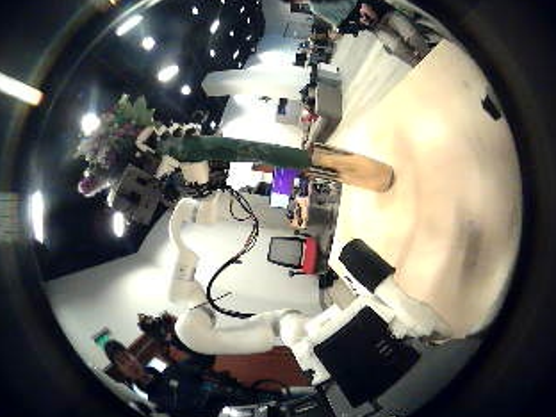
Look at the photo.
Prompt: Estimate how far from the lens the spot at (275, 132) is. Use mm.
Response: 3806mm

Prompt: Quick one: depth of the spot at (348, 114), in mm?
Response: 1881mm

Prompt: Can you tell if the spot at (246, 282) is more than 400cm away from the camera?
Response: no

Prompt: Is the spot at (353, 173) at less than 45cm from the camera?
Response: yes

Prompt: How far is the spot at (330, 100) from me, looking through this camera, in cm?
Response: 206.1cm

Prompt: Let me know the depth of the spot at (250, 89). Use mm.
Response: 2676mm

